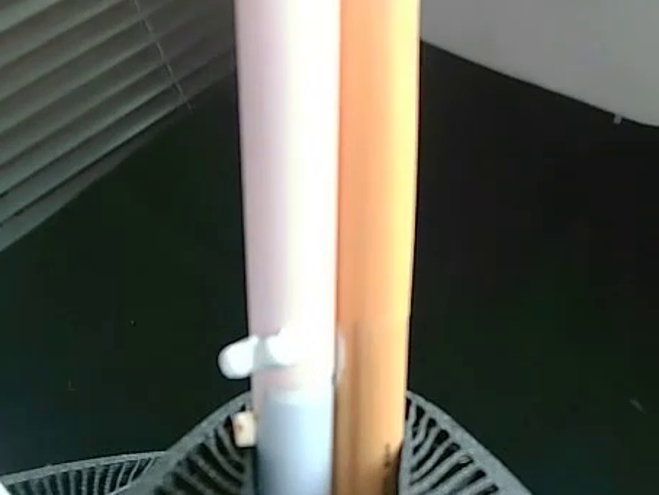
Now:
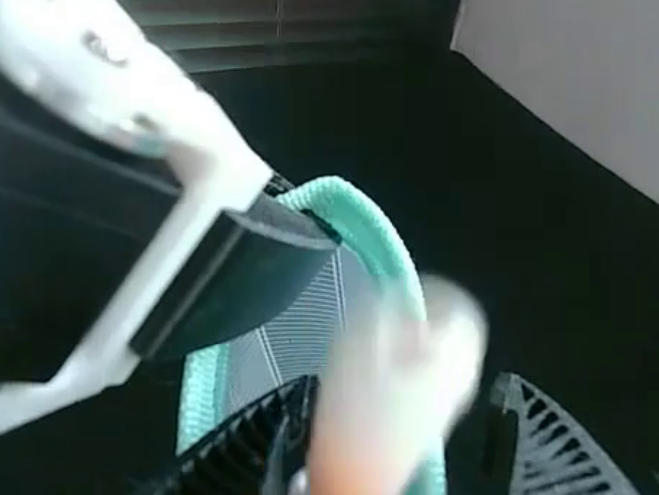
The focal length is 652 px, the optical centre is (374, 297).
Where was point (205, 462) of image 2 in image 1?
on the gripper
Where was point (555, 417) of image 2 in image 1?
on the gripper
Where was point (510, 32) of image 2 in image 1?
hidden
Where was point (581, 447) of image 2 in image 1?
on the gripper
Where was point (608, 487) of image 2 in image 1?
on the gripper
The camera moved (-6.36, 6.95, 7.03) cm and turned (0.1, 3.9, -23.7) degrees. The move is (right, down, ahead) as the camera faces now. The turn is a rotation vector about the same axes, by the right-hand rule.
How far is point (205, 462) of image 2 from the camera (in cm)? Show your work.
Same point in image 1: it moves with the camera, so can't triangulate
Estimated depth ≈ 10.2 cm
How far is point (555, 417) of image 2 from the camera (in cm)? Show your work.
Same point in image 1: it moves with the camera, so can't triangulate
Estimated depth ≈ 11.7 cm
